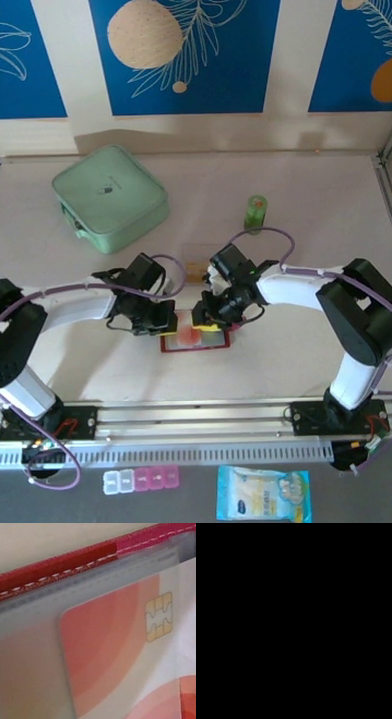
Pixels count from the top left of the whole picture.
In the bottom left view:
what is distance between the spot at pixel <85, 547> and the spot at pixel <147, 568>
Answer in mm.
Answer: 15 millimeters
Estimate the camera's range to the spot at pixel <124, 622>.
Options: 82 millimeters | 160 millimeters
Answer: 82 millimeters
The spot at pixel <147, 568> — depth?
Options: 41 millimeters | 82 millimeters | 21 millimeters | 164 millimeters
Answer: 82 millimeters
